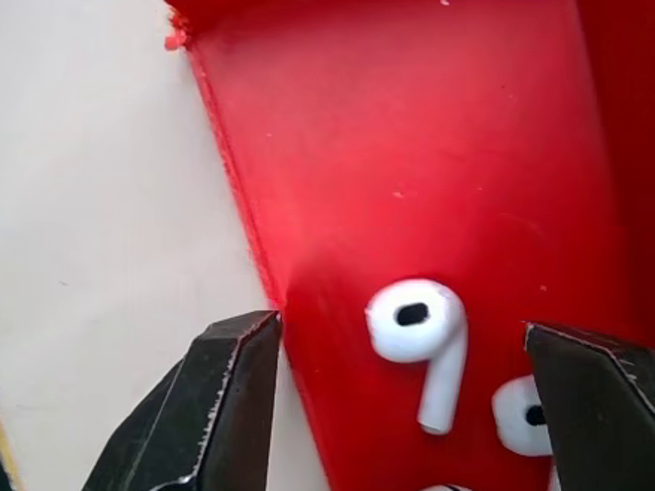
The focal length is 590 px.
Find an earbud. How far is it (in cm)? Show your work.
Location: (415, 317)
Opposite edges: (381, 356), (464, 356)
Span in pixels = 464 - 381 = 83 px
True span ≈ 1.5 cm
Distance = focal length * true span / span in pixels = 590 * 1.5 / 83 = 10.7 cm
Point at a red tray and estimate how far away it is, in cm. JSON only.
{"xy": [457, 112], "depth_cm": 10.4}
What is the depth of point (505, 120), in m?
0.104
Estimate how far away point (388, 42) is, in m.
0.102
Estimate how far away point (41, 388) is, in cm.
11.5
